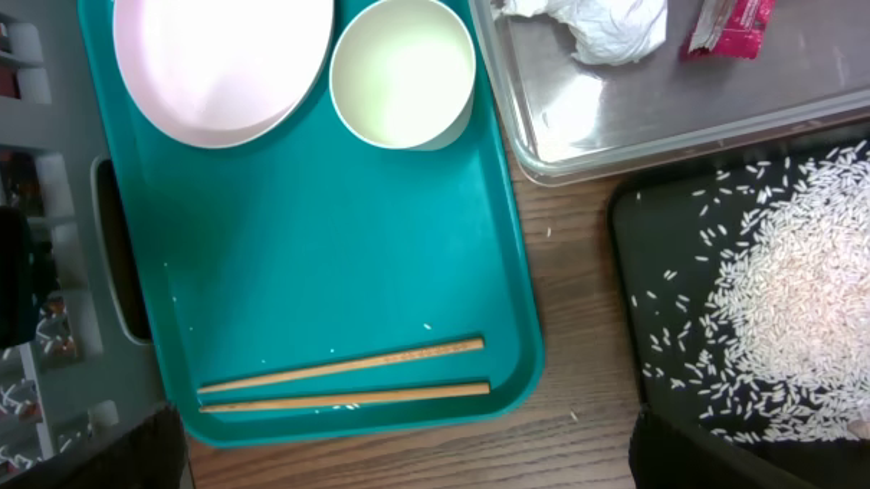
| the tissue at 616,26 forward offset from fingertips along the approach axis | 207 millimetres |
| L/R of the pink plate at 219,58 w.r.t. gripper | left |
| the thin wooden chopstick at 465,345 side relative to gripper (left/right) | right |
| required TCP move to reach the red wrapper at 731,28 | 160 millimetres right, 79 millimetres up, 185 millimetres forward |
| the white cup at 404,59 distance from fingertips | 199 millimetres |
| sideways alignment to the tissue at 616,26 | 112 millimetres right |
